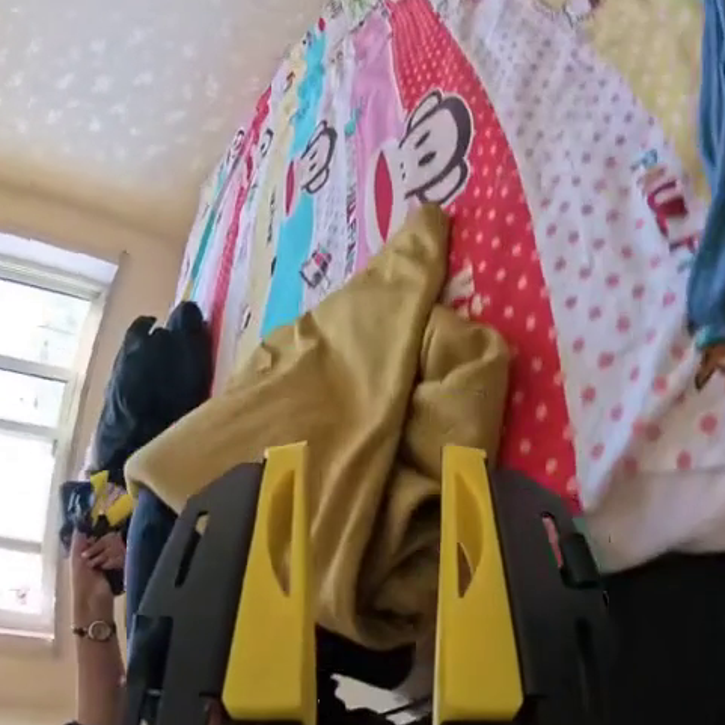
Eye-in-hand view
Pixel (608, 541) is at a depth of 183mm.
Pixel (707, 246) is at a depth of 145mm.
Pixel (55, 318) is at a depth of 1827mm.
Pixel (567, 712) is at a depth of 45mm.
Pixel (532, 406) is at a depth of 223mm.
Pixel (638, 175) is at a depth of 219mm.
